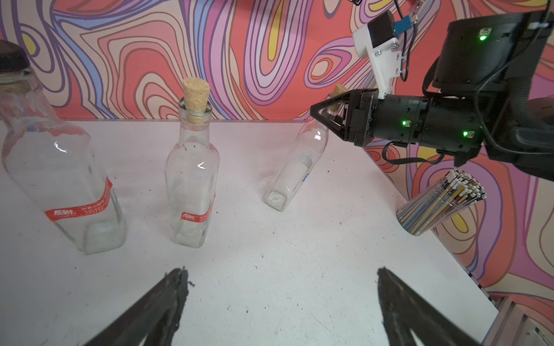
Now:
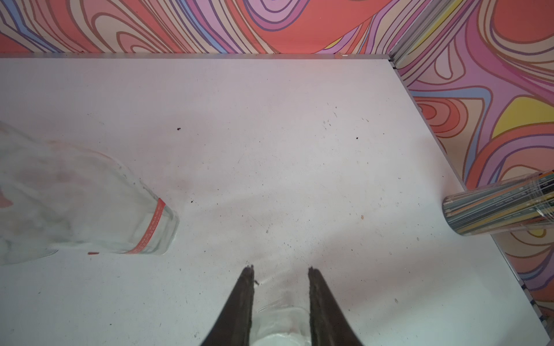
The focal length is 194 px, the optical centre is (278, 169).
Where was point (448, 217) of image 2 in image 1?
[402, 222]
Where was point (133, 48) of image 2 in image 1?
[167, 116]
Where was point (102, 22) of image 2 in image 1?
[153, 100]
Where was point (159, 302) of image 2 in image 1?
[198, 284]
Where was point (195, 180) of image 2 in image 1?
[218, 198]
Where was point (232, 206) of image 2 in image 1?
[246, 215]
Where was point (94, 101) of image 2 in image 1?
[143, 147]
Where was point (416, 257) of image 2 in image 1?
[384, 251]
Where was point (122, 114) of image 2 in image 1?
[163, 156]
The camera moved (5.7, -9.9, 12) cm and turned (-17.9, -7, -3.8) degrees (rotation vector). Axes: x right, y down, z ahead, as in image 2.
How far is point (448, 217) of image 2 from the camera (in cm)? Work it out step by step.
Same point in image 1: (402, 222)
Lens distortion: small
With the camera's turn undone = (402, 222) rotated by (17.9, 7, 3.8) degrees = (430, 171)
Shift in y = 171 - 217 = -46 px
Pixels from centre = 171 - 169 = 2 px
Depth = (focal length · move down - pixels from centre · move ahead) / shift = (194 · (-9.9) - 2 · 12) / (-46) = (-1920.6 - 24) / (-46) = -1944.6 / (-46) = 42.3 cm
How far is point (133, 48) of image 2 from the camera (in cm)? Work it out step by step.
Same point in image 1: (167, 116)
Lens distortion: small, but non-square pixels can throw off triangulation
Depth by eye ≈ 38.2 cm
